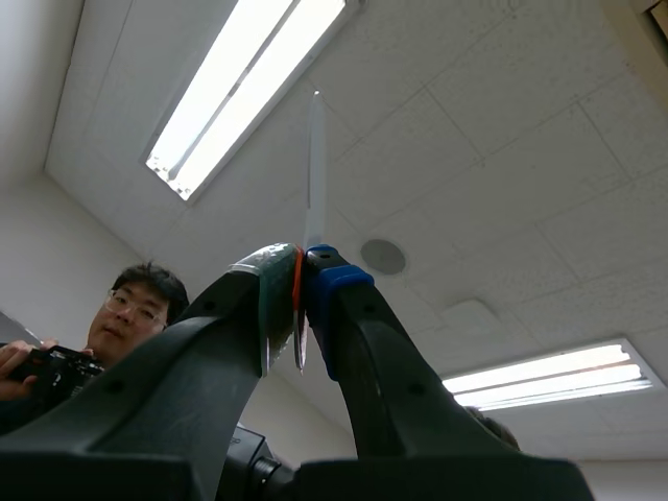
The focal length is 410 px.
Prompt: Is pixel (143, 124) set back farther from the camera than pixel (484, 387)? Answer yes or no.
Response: no

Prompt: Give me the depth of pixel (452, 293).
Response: about 1.74 m

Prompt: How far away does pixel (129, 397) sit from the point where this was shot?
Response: about 0.06 m

